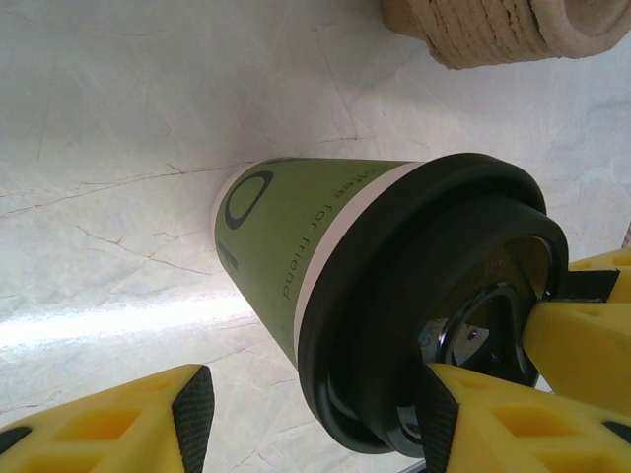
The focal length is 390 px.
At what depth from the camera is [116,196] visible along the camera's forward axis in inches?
6.08

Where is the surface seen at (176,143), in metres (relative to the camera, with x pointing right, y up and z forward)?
(-0.055, 0.039, 0.161)

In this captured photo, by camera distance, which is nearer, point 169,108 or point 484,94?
point 169,108

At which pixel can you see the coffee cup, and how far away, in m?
(287, 237), 0.109 m

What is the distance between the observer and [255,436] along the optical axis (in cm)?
23.5

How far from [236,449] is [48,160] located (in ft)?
0.610

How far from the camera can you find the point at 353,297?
8.7cm

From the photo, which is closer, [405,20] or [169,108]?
[169,108]

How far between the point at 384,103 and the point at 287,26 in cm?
7.1

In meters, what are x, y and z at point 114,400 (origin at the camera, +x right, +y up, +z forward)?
(-0.036, -0.030, 0.071)

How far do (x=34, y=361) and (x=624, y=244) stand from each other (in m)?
0.635

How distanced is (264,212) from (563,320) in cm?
9.0

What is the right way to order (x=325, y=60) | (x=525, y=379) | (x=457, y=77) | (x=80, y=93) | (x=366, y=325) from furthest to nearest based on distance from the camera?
(x=457, y=77) > (x=325, y=60) > (x=80, y=93) > (x=525, y=379) > (x=366, y=325)

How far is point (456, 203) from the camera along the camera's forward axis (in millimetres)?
90

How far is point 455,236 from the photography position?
8.4 centimetres

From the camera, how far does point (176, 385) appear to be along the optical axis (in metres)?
0.076

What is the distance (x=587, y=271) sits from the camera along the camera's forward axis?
12.4 cm

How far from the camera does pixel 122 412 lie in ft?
0.224
